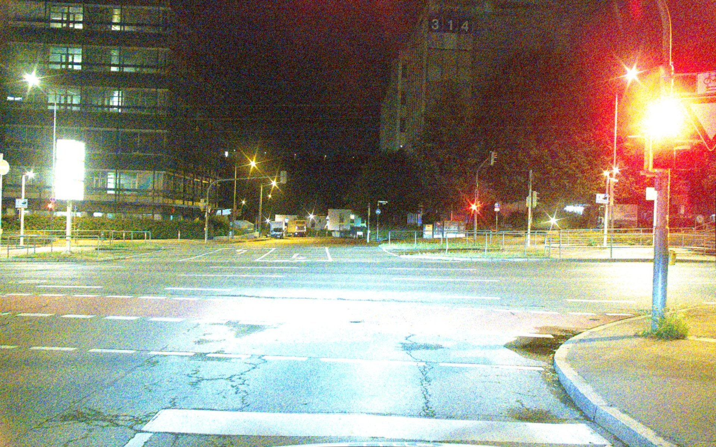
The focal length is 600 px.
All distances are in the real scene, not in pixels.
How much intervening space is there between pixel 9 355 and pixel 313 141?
2519 centimetres

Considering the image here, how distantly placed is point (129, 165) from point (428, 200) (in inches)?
1166

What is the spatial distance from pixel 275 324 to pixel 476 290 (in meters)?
6.58

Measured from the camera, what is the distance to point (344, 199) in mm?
79149

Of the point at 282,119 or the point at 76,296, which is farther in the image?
the point at 282,119

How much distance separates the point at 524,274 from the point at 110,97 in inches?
2145

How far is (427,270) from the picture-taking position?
64.4 ft

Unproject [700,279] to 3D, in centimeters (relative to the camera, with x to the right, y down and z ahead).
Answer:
(959, 163, 1716)

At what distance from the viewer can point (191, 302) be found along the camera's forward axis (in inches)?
448

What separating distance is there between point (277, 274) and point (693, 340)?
11859 millimetres

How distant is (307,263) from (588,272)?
977cm

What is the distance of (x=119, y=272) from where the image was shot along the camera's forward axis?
60.4 feet

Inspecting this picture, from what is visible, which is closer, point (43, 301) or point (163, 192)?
point (43, 301)

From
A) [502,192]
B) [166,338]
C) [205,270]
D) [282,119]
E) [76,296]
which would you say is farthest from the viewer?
[502,192]

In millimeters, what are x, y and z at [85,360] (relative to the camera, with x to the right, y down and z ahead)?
(-3048, 1469, 6589)

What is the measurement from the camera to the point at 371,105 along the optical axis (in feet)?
90.0

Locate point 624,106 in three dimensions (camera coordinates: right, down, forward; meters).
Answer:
(21.83, -9.07, 50.43)

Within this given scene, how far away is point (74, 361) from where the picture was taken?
6517 millimetres

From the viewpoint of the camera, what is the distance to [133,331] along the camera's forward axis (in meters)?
8.25

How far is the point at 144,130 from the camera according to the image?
58.7 metres

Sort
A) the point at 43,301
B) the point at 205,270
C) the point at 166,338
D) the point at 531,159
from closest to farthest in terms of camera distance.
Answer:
the point at 166,338
the point at 43,301
the point at 205,270
the point at 531,159

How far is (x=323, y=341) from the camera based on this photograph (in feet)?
26.2

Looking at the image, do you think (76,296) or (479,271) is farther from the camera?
(479,271)
